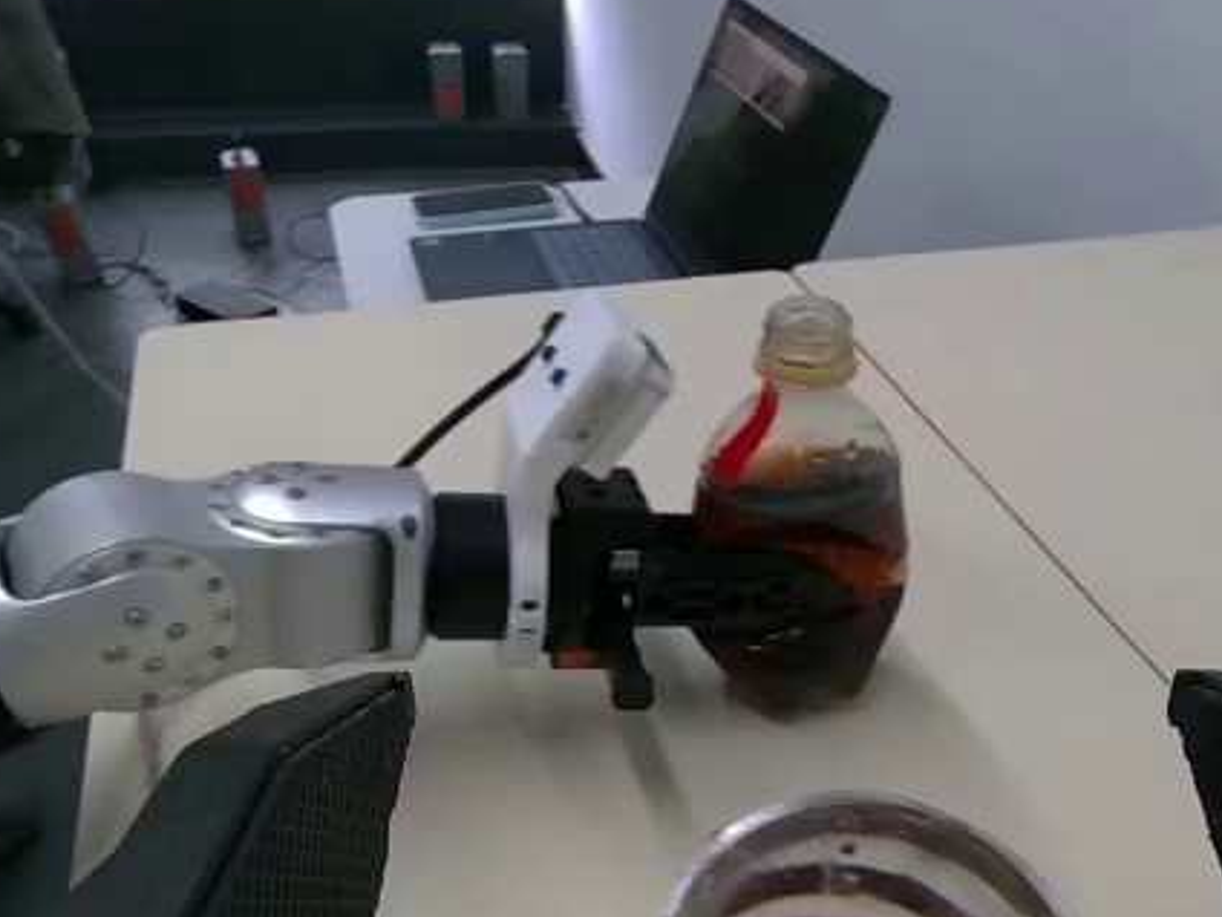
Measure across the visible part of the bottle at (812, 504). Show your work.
True size ≈ 6.8 cm
Edge pixels: (695, 513), (899, 498)
Size in pixels = sqrt((899 - 695)^2 + (513 - 498)^2) = 205 px
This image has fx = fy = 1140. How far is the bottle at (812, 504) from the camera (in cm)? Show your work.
Distance = focal length * true size / size in pixels = 1140 * 6.8 / 205 = 37.8 cm
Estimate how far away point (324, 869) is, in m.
0.080
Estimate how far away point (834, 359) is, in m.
0.339
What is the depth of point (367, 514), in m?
0.343
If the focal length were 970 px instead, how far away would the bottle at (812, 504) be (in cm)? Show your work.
Distance = focal length * true size / size in pixels = 970 * 6.8 / 205 = 32.2 cm
